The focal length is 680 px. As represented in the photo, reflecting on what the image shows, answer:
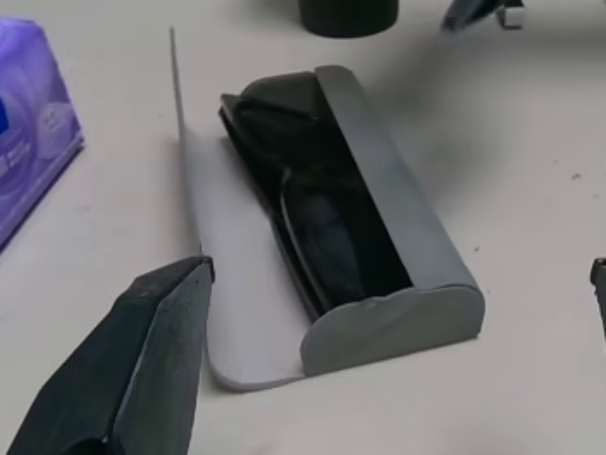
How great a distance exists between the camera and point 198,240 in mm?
265

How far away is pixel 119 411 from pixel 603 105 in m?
0.293

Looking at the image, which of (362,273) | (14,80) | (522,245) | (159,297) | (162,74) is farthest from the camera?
(162,74)

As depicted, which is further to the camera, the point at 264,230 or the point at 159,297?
the point at 264,230

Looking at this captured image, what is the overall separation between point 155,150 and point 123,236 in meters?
0.063

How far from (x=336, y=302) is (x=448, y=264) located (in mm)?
36

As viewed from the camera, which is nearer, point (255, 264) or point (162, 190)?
point (255, 264)

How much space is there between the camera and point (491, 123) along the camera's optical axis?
1.020 ft

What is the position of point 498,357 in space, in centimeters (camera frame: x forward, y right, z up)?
(20.3, 6.0, -4.0)

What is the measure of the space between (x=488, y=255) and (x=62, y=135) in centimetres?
19.3

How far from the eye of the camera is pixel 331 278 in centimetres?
20.5

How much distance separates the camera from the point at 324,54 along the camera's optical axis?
388 millimetres

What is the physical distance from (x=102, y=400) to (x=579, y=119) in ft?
0.909

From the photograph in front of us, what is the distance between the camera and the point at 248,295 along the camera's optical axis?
0.776 feet

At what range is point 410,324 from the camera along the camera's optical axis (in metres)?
0.202

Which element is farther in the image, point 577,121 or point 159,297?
point 577,121

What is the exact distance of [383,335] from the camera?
0.203 meters

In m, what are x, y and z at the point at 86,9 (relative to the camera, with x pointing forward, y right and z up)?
(0.481, -0.148, 0.150)

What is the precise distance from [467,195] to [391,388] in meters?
0.101

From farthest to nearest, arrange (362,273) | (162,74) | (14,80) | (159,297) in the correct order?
(162,74)
(14,80)
(362,273)
(159,297)

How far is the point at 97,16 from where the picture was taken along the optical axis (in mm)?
470

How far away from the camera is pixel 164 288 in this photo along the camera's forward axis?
0.109 m

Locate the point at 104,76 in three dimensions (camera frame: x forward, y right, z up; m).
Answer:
(0.393, -0.111, 0.085)
